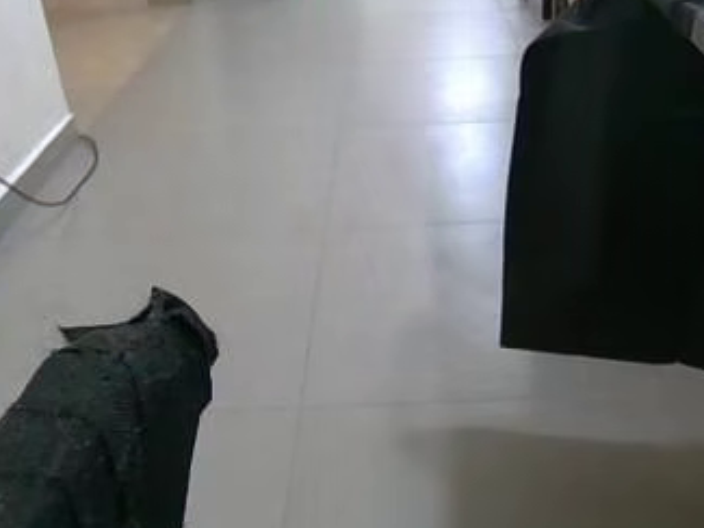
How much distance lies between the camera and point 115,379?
84 mm

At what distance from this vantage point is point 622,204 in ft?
2.712

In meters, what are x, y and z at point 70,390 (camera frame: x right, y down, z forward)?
(-0.025, 0.011, 0.082)

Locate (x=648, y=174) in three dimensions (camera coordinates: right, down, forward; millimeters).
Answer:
(277, -83, 806)

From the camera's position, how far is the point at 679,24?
557 millimetres

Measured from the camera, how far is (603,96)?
2.561ft

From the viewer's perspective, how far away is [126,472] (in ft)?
0.261

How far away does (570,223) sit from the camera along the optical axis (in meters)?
0.869

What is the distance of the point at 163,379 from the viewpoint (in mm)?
89

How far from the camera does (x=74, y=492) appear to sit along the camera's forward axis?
7.2 centimetres

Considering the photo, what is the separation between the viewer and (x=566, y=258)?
89.2cm
